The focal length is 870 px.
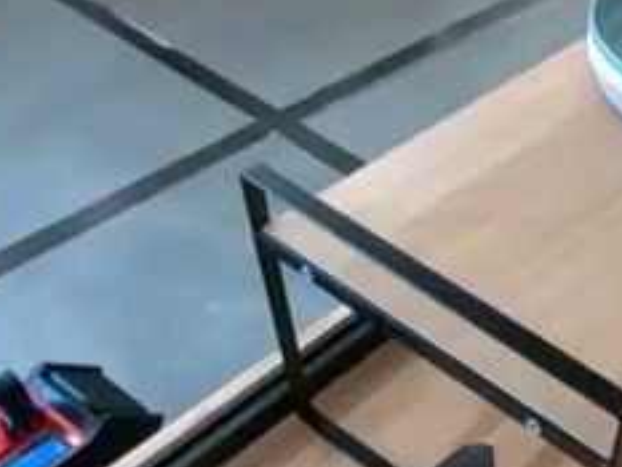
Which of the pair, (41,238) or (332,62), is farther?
(332,62)

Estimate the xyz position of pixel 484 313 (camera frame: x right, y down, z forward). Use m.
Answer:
(0.064, 0.029, 0.315)

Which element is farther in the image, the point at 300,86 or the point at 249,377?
the point at 300,86

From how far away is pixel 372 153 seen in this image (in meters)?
2.254

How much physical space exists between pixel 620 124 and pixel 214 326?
4.669 feet

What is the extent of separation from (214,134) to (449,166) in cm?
195.5

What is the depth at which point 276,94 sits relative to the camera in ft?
8.210

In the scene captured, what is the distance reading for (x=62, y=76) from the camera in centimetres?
265.1

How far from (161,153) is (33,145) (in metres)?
0.315

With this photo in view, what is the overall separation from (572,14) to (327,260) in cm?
262.1

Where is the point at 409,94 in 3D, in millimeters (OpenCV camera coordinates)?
(280, -383, 2463)

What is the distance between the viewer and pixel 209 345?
1.779 m

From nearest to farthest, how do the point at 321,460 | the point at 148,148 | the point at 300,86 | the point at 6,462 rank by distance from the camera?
the point at 321,460 → the point at 6,462 → the point at 148,148 → the point at 300,86

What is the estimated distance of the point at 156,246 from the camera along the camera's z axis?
2.037m

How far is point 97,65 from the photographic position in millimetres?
2681

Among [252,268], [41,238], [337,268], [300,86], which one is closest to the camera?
[337,268]

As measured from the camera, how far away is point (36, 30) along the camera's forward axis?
2.852 m

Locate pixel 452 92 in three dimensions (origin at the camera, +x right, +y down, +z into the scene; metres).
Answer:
(0.399, -0.397, 2.463)

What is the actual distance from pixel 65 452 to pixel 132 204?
3.711 ft

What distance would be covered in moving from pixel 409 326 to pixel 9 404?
2.834 ft

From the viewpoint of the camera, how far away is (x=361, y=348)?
0.545m

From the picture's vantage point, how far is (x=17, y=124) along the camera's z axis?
2.468 m

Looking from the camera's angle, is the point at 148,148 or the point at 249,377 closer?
the point at 249,377
